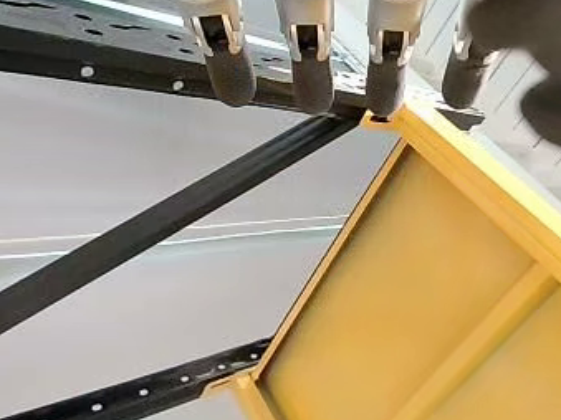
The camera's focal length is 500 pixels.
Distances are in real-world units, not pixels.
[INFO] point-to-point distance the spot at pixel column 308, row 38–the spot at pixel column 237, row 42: 0.02 meters
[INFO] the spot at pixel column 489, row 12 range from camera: 0.06 meters
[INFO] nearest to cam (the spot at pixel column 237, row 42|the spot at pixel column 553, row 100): the spot at pixel column 553, row 100
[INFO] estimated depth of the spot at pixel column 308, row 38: 0.14 meters
